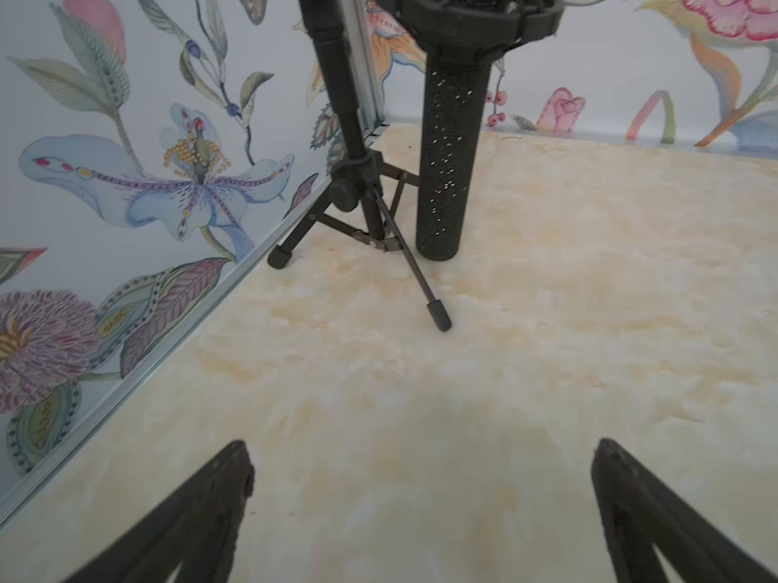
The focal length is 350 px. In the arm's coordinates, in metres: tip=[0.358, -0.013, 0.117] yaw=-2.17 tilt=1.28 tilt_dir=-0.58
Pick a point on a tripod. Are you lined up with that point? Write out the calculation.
Tripod: at (353, 190)
Where the gripper would land if it went straight down: (444, 545)
Gap right in the picture ≈ -0.050 m
Gap up in the picture ≈ 0.175 m
Picture right, in the arm's axes = (cos(yaw), sin(yaw)) = (cos(-2.17), sin(-2.17)) = (-0.564, -0.826)
Picture up, in the arm's axes = (-sin(yaw), cos(yaw)) = (0.826, -0.564)
Move = gap right * picture right + gap up * picture up = -0.050 * (-0.564, -0.826) + 0.175 * (0.826, -0.564) = (0.173, -0.057) m
Target = tip + move = (0.358, -0.013) + (0.173, -0.057) = (0.531, -0.070) m
Distance to move = sqrt(0.173^2 + (-0.057)^2) = 0.182 m
Lined up (within 0.02 m)? 0.182 >= 0.02, so no
